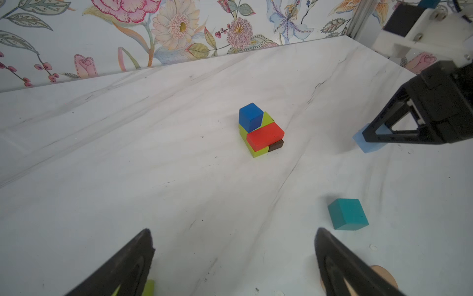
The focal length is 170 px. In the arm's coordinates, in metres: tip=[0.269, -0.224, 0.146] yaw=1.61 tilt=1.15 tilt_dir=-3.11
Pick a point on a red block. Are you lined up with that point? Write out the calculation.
Red block: pixel (270, 134)
Spot straight below the gripper: (230, 266)
Error right in the picture: about 0.067 m
Error up in the picture: about 0.174 m
Picture right, in the arm's axes = (cos(yaw), sin(yaw)) = (cos(1.61), sin(1.61)) = (-0.039, 0.999)
Picture up, in the arm's axes = (-sin(yaw), cos(yaw)) = (-0.999, -0.039)
Move = error right * picture right + error up * picture up = 0.067 * (-0.039, 0.999) + 0.174 * (-0.999, -0.039) = (-0.176, 0.060) m
Goal = tip + move = (0.269, -0.224) + (-0.176, 0.060) = (0.093, -0.164) m
Distance to move = sqrt((-0.176)^2 + 0.060^2) = 0.186 m
Lined up (within 0.02 m)? 0.186 >= 0.02, so no
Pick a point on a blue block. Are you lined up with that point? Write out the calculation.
Blue block: pixel (250, 119)
Spot straight below the gripper: (230, 266)
Error right in the picture: about 0.030 m
Error up in the picture: about 0.176 m
Picture right, in the arm's axes = (cos(yaw), sin(yaw)) = (cos(1.61), sin(1.61)) = (-0.039, 0.999)
Picture up, in the arm's axes = (-sin(yaw), cos(yaw)) = (-0.999, -0.039)
Move = error right * picture right + error up * picture up = 0.030 * (-0.039, 0.999) + 0.176 * (-0.999, -0.039) = (-0.177, 0.023) m
Goal = tip + move = (0.269, -0.224) + (-0.177, 0.023) = (0.092, -0.201) m
Distance to move = sqrt((-0.177)^2 + 0.023^2) = 0.178 m
Lined up (within 0.02 m)? 0.178 >= 0.02, so no
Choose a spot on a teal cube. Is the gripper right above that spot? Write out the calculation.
Teal cube: pixel (345, 210)
Spot straight below the gripper: (230, 266)
Error right in the picture: about 0.147 m
Error up in the picture: about 0.052 m
Picture right, in the arm's axes = (cos(yaw), sin(yaw)) = (cos(1.61), sin(1.61)) = (-0.039, 0.999)
Picture up, in the arm's axes = (-sin(yaw), cos(yaw)) = (-0.999, -0.039)
Move = error right * picture right + error up * picture up = 0.147 * (-0.039, 0.999) + 0.052 * (-0.999, -0.039) = (-0.058, 0.145) m
Goal = tip + move = (0.269, -0.224) + (-0.058, 0.145) = (0.211, -0.079) m
Distance to move = sqrt((-0.058)^2 + 0.145^2) = 0.156 m
Lined up (within 0.02 m)? 0.156 >= 0.02, so no
